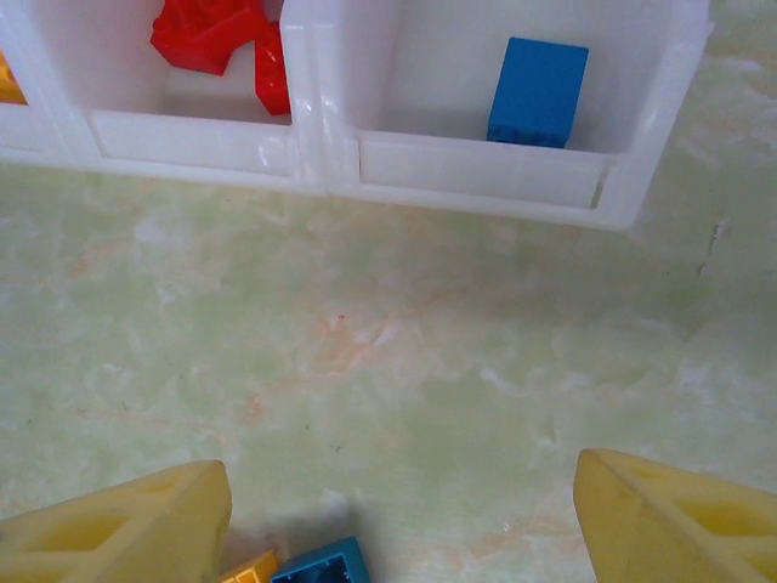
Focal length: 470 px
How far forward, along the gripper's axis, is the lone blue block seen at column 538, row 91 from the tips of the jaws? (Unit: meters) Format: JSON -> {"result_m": 0.132}
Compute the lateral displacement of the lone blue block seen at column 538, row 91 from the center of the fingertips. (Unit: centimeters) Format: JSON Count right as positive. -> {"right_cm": 5.6}
